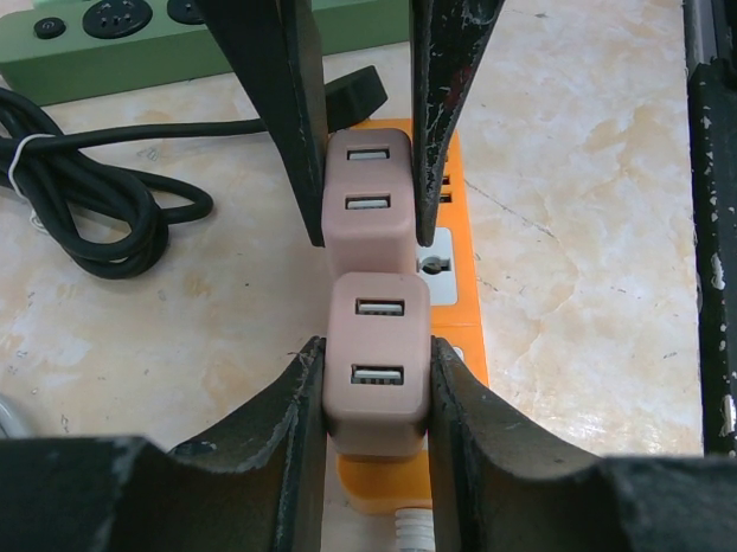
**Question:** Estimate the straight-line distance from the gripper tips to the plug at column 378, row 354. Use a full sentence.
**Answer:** The distance separating the plug at column 378, row 354 from the fingertips is 2.8 cm.

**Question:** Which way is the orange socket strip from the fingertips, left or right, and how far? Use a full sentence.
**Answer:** The lateral offset of the orange socket strip from the gripper fingertips is 0.2 cm to the right.

